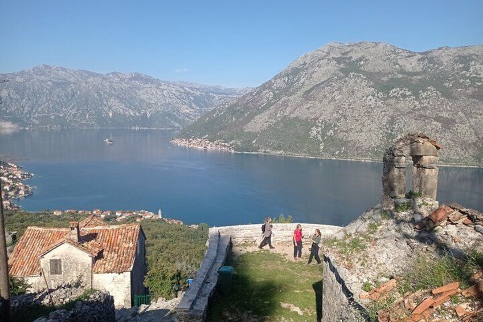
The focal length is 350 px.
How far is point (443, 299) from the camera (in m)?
4.73
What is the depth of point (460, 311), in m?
4.47
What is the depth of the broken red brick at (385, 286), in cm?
579.3
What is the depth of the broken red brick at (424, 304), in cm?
469.5
